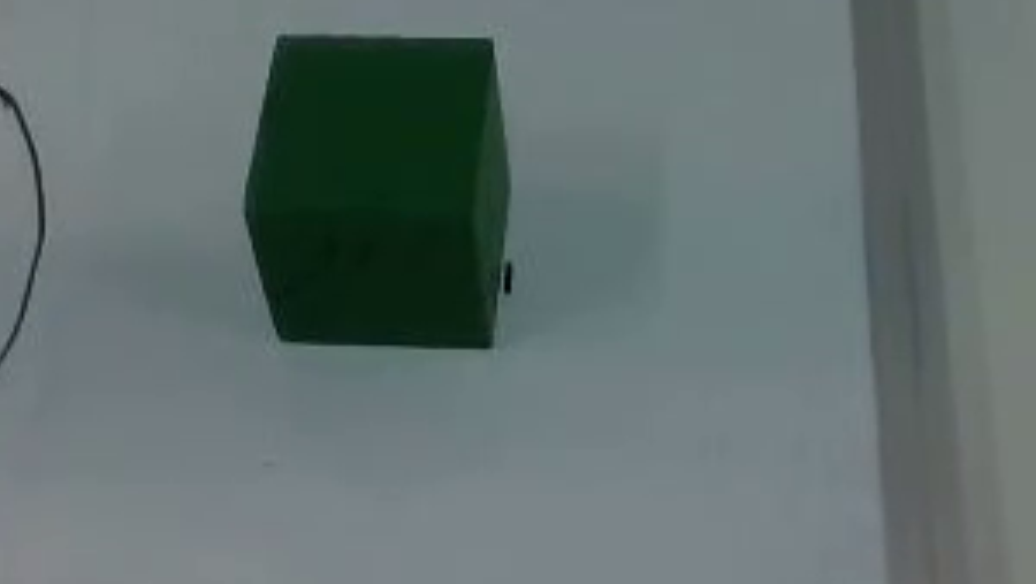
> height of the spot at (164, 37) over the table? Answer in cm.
0.0 cm
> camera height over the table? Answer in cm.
37.7 cm
